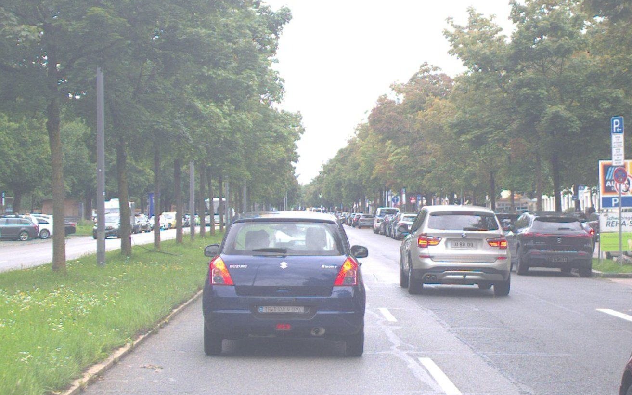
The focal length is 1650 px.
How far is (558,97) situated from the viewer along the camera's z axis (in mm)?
48608

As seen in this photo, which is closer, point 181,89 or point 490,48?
point 181,89

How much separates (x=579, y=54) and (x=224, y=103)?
12036mm

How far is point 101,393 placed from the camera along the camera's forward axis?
44.0 feet

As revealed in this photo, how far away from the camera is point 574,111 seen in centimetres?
4776

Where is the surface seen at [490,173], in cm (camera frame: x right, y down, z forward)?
(820, -111, 7734)

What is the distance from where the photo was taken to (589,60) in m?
53.5

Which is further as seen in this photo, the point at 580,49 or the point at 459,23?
the point at 459,23

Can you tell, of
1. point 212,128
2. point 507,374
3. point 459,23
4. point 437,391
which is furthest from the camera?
point 459,23

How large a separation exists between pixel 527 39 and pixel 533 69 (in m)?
1.37

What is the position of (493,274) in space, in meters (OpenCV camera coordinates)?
(3.12, 1.35, 28.90)

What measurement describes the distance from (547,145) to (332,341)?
37.6 meters

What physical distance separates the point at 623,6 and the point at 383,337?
891 centimetres

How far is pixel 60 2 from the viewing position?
2697 cm

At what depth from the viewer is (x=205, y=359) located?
16.5m

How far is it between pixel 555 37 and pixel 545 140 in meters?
8.85

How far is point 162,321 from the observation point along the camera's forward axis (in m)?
19.9

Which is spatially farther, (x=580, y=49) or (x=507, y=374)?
(x=580, y=49)

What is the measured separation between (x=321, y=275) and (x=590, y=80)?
34.0 m

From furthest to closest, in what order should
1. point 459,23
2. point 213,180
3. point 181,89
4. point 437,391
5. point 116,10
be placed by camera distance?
point 213,180 > point 459,23 > point 181,89 > point 116,10 > point 437,391

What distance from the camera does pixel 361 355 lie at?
16347 millimetres

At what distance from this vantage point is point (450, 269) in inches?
1141

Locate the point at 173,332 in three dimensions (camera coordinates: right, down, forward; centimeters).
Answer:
(-172, 162, 1997)
